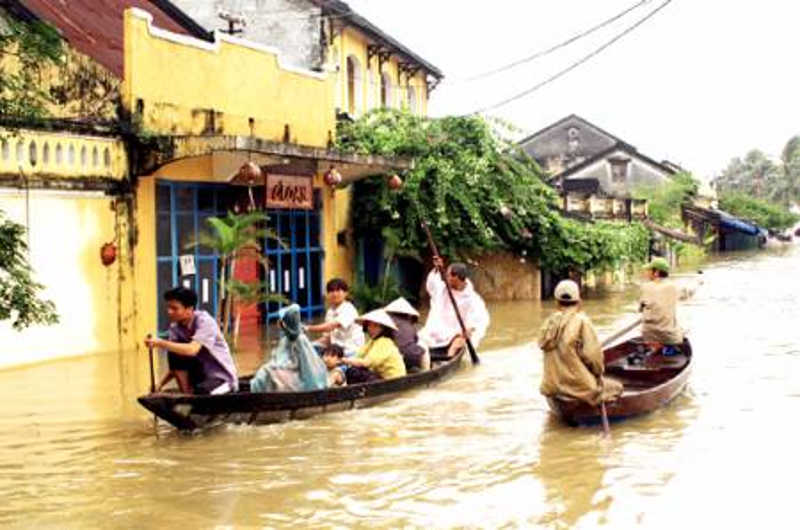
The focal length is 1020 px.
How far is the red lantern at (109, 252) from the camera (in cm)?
1485.9
